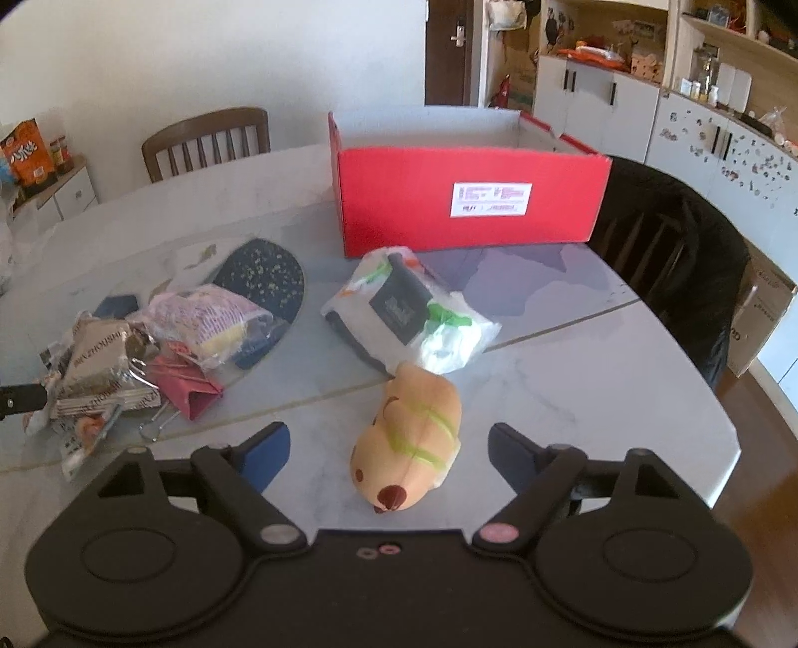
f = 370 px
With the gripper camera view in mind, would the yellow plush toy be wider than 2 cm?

Yes.

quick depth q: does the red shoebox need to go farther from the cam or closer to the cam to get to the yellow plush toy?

closer

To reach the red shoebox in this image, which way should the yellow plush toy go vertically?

up

